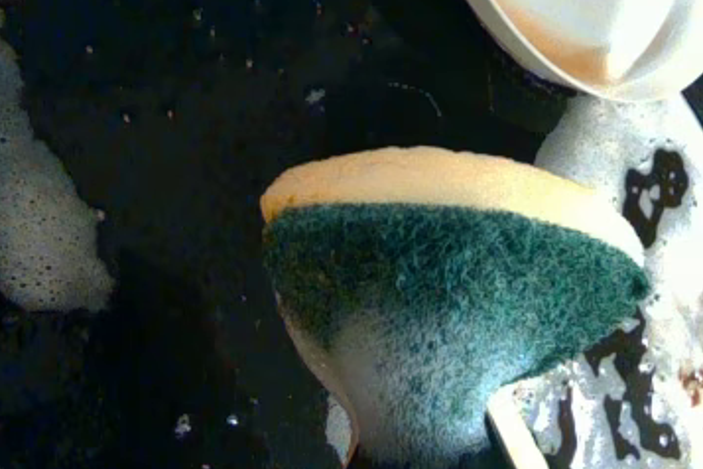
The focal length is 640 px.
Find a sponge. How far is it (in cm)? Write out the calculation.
Position in the image: (455, 261)
Endpoints: (306, 358), (577, 185)
Size in the image = √((577 − 306)² + (358 − 185)²) = 322 px
True size ≈ 4.3 cm
Distance = focal length × true size ÷ size in the image = 640 × 4.3 ÷ 322 = 8.5 cm
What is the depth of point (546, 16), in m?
0.245
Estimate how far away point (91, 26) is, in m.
0.143
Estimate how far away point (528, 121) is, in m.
0.231
